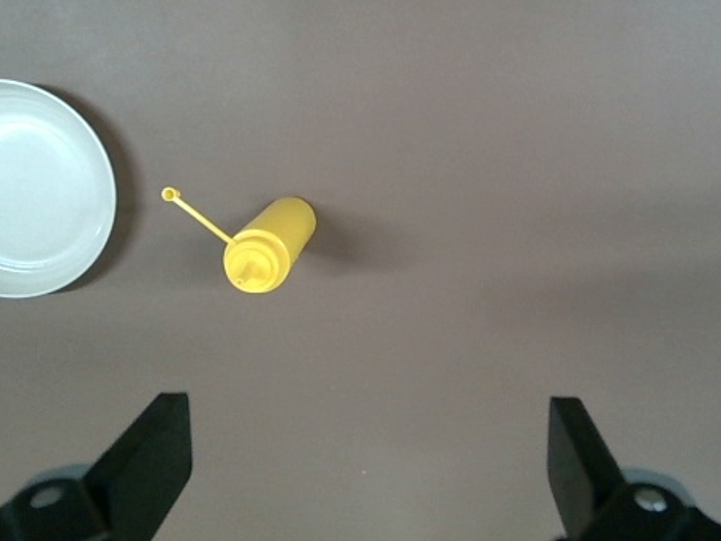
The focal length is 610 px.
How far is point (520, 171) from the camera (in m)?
0.571
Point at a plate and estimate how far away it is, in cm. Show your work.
Position in the image: (8, 173)
Endpoints: (11, 81), (11, 296)
Size in pixels = 296 - 81 = 215 px
Real size ≈ 19.9 cm
Distance = focal length × real size / size in pixels = 610 × 19.9 / 215 = 56.5 cm
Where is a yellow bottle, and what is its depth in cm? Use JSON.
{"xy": [261, 255], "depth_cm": 42.4}
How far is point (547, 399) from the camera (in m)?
0.609
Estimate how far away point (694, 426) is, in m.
0.616
